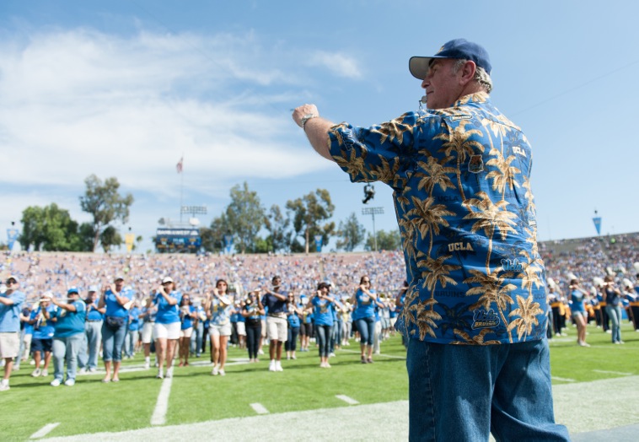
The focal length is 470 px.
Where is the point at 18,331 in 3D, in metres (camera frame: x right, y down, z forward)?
(-5.92, 2.16, 9.28)

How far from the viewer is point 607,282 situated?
1497 cm

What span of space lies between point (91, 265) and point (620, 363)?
5621 cm

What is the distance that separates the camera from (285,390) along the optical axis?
7602 millimetres

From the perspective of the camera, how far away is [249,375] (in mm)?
9953

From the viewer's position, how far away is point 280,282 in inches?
485

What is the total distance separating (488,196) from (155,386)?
8.44m

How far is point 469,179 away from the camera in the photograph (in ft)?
5.83

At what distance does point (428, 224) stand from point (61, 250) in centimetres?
8390

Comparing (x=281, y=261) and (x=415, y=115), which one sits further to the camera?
(x=281, y=261)

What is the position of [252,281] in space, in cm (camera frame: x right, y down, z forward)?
(-771, 694, 5438)

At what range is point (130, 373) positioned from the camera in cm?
1138

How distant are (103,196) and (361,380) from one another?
75.8 m

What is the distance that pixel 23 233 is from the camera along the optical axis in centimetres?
7644

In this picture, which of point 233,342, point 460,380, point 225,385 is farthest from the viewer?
point 233,342

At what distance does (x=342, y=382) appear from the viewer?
8.30 meters

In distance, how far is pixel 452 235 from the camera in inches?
68.1

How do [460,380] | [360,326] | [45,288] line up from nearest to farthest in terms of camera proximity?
1. [460,380]
2. [360,326]
3. [45,288]

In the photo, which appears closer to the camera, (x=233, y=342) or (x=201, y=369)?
(x=201, y=369)

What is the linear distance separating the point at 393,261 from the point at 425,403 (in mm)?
57797

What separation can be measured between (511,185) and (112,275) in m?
56.6

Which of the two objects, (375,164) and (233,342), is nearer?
(375,164)

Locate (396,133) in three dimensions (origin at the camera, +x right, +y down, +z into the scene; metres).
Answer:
(0.29, -0.33, 1.80)
